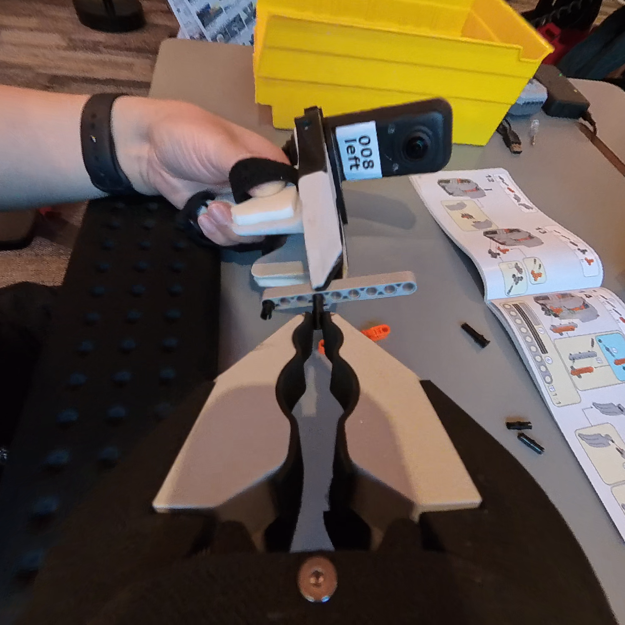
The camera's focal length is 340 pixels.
Seen from the camera, the open instruction booklet at <551, 334> lies at a depth of 25.7 centimetres.
Between the spot at pixel <134, 73> and the beam at <356, 291>, the one more in the foreground is the beam at <356, 291>.
For the spot at pixel <43, 257> versus the spot at pixel <300, 405>, closer to the camera is the spot at pixel <300, 405>.
The distance from the camera to the spot at pixel <550, 479> is 19.8 centimetres.
Taking depth into account, the spot at pixel <550, 479> and the beam at <356, 291> are 17.9 centimetres apart.
